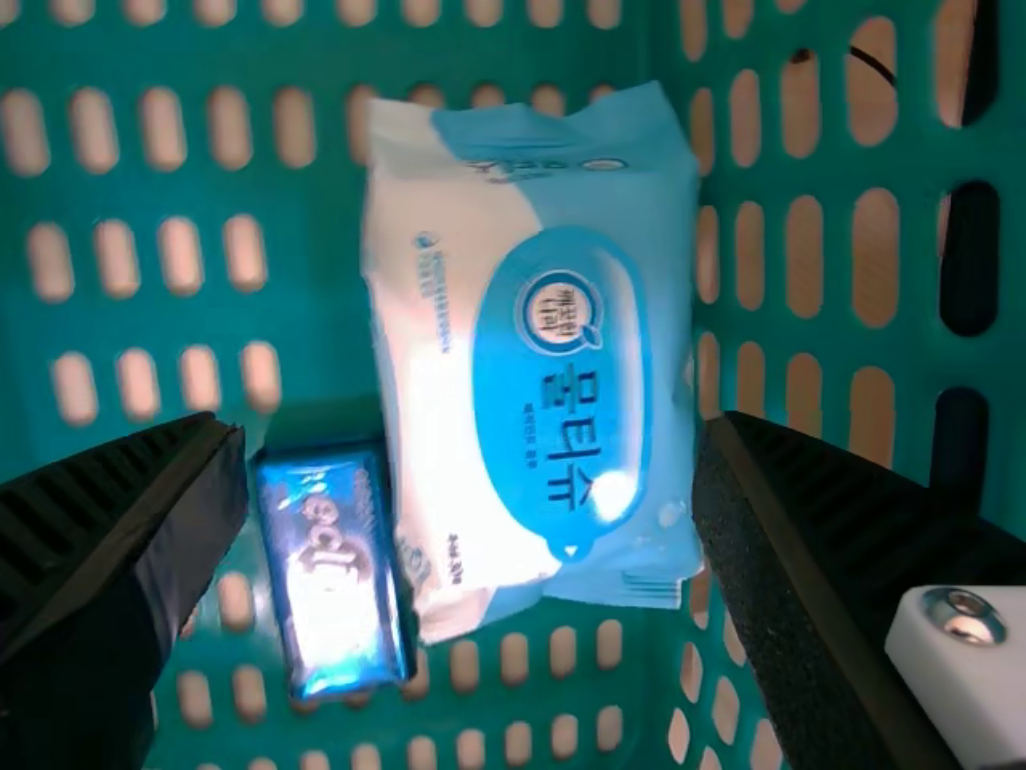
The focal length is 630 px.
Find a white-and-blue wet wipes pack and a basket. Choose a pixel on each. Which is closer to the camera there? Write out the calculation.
White-and-blue wet wipes pack: at (529, 236), depth ≈ 14.8 cm
Basket: at (186, 143), depth ≈ 17.4 cm
Depths: 14.8 < 17.4
Closer: white-and-blue wet wipes pack
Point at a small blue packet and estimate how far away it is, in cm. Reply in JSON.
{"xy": [347, 634], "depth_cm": 18.7}
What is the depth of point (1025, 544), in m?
0.077
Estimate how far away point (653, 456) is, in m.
0.161
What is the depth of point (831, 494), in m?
0.090
